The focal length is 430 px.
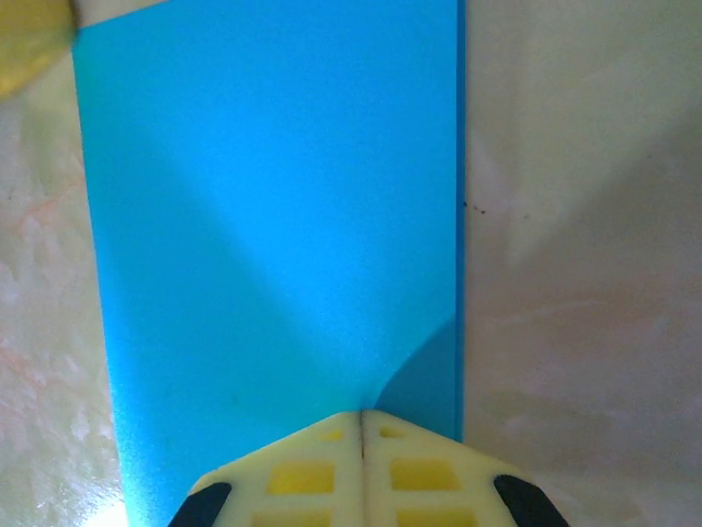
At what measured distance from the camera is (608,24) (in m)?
0.06

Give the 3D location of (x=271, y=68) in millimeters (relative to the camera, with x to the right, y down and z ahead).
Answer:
(-16, -39, 85)

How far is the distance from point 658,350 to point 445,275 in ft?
0.12

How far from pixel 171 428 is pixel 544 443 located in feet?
0.33

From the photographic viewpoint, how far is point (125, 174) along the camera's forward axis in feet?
0.36

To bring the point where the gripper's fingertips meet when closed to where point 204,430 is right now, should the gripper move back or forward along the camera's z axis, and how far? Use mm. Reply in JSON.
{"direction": "forward", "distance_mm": 25}

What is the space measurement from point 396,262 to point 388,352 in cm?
1.9

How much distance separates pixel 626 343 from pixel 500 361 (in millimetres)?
20

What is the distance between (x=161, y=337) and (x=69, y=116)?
0.212ft

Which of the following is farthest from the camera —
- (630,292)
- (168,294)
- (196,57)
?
(168,294)

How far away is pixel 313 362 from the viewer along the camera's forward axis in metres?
0.10

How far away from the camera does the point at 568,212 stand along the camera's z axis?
6.8 centimetres

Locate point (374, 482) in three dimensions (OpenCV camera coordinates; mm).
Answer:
(3, 33, 63)

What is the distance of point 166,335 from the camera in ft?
0.38

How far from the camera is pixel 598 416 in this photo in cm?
7.3

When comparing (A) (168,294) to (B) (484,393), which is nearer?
(B) (484,393)

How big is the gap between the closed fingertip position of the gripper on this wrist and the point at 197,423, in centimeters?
5.3

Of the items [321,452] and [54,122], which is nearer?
[321,452]

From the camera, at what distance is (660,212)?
6.3cm

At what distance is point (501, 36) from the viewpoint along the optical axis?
66 millimetres

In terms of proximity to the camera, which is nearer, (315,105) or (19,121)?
(315,105)

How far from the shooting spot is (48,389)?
0.497 ft

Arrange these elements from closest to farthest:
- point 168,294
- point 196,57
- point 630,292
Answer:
point 630,292, point 196,57, point 168,294

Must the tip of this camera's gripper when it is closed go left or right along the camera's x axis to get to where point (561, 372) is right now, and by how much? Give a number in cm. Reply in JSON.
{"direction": "right", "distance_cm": 3.4}

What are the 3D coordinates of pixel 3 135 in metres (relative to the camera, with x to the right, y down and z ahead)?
(-0.107, -0.039, 0.129)

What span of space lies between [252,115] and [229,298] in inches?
1.67

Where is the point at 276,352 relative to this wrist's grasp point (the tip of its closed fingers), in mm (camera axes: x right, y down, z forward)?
(-20, -16, 7)
